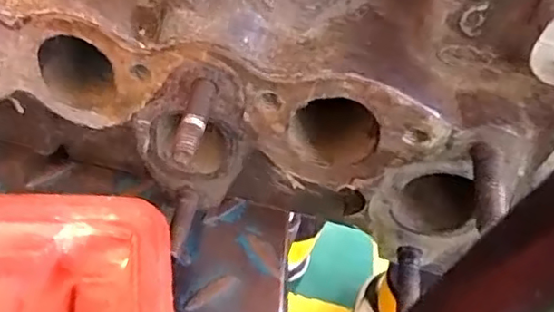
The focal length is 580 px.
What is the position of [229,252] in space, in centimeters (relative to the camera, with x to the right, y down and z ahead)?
(-2.0, 3.9, 23.6)

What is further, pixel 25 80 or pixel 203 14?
pixel 25 80

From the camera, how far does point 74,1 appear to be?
173 millimetres

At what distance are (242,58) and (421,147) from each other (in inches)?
2.51

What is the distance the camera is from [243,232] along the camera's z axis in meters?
0.24

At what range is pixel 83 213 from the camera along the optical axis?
198mm

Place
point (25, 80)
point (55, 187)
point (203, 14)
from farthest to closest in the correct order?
1. point (55, 187)
2. point (25, 80)
3. point (203, 14)

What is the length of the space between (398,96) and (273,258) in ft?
0.29

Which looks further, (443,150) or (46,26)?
(443,150)

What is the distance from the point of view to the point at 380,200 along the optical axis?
220mm

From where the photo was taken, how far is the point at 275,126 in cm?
19.8

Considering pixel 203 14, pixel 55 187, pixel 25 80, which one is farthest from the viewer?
pixel 55 187

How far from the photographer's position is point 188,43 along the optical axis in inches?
6.91

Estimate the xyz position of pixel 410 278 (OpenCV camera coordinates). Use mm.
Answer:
(47, 46, 234)

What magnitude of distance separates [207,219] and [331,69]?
9.4 cm

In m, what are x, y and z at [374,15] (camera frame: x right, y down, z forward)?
(0.028, -0.043, 0.191)

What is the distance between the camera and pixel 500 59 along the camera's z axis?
0.18 meters

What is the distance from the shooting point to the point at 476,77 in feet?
0.63

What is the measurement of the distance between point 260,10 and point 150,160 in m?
0.08

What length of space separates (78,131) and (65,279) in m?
0.07

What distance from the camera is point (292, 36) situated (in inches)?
7.33

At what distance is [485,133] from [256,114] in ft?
0.22
